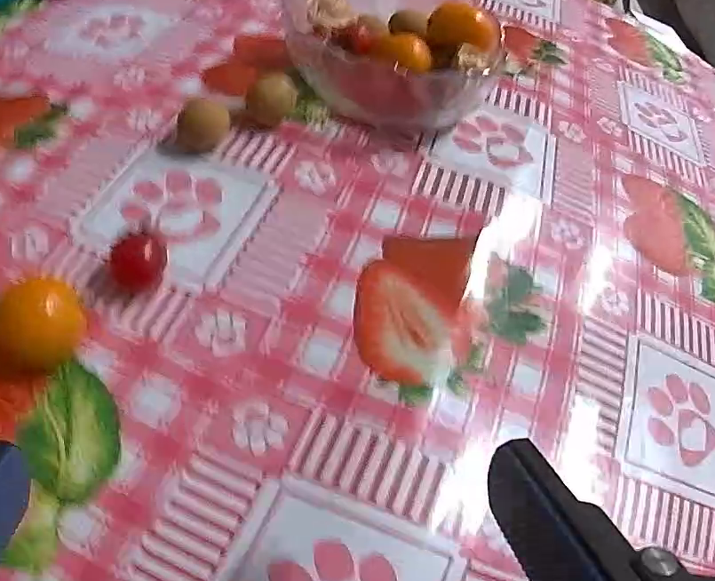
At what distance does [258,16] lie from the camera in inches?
13.34

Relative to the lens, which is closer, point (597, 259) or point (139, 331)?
point (139, 331)

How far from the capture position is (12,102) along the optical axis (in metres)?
0.26

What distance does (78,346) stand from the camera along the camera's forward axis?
0.596 ft

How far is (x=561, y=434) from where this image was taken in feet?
0.67

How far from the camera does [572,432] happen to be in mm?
205

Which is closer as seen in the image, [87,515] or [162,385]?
[87,515]

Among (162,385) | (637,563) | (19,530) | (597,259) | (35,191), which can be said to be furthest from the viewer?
(597,259)

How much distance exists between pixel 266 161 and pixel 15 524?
205 mm

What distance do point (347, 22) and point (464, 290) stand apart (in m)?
0.17

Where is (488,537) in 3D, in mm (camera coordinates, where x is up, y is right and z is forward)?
(-86, 49, 176)

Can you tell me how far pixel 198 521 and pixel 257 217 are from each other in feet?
0.43

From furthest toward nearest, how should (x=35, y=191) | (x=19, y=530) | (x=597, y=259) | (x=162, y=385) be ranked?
(x=597, y=259), (x=35, y=191), (x=162, y=385), (x=19, y=530)

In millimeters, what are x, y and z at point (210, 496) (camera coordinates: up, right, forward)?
(-69, -47, 168)

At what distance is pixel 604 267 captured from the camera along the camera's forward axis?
257mm

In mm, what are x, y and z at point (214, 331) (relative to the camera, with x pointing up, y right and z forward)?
(-16, -54, 202)

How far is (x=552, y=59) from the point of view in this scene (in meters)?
0.37

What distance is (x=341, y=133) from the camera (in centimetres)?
27.9

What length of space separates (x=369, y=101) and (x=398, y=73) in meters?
0.03

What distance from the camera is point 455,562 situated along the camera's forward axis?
16.9 centimetres

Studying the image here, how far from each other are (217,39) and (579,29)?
31.5 centimetres

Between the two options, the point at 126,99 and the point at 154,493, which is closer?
the point at 154,493

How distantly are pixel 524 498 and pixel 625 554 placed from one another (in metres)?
0.03
